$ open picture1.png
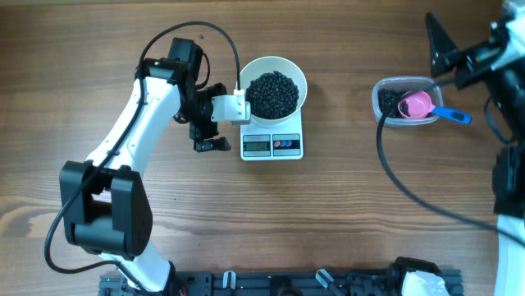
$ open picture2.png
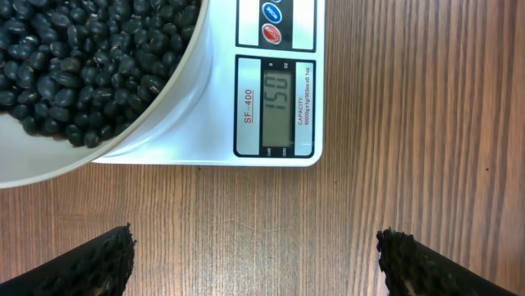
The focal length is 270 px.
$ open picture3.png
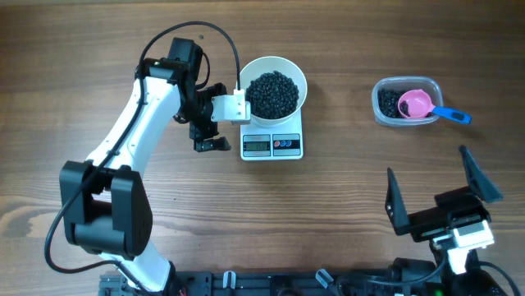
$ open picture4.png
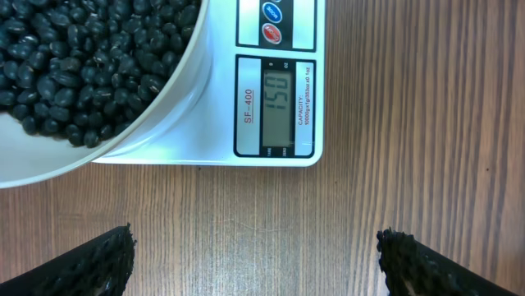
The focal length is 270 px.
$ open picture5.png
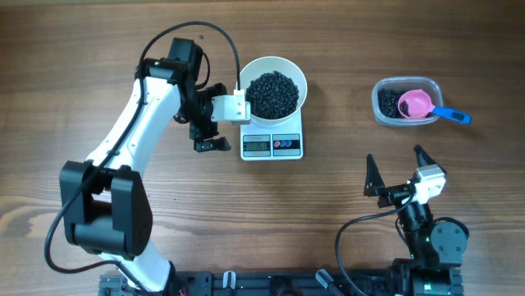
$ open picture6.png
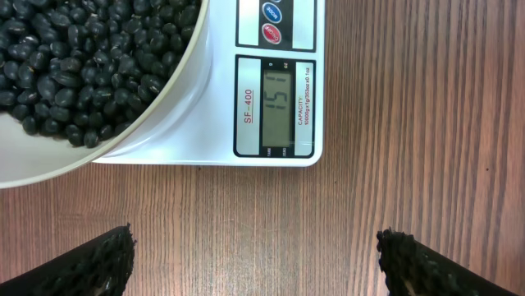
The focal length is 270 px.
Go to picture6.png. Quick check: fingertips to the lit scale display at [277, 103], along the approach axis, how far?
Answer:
approx. 105 millimetres
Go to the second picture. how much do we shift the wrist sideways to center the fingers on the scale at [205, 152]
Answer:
left 37 millimetres
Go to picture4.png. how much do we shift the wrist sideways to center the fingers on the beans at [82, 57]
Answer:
left 97 millimetres
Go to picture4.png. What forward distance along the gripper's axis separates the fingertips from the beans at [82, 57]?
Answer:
approx. 78 millimetres
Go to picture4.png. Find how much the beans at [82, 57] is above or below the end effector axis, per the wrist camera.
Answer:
up 54 millimetres
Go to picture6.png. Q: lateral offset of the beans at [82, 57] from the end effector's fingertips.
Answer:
left 97 millimetres
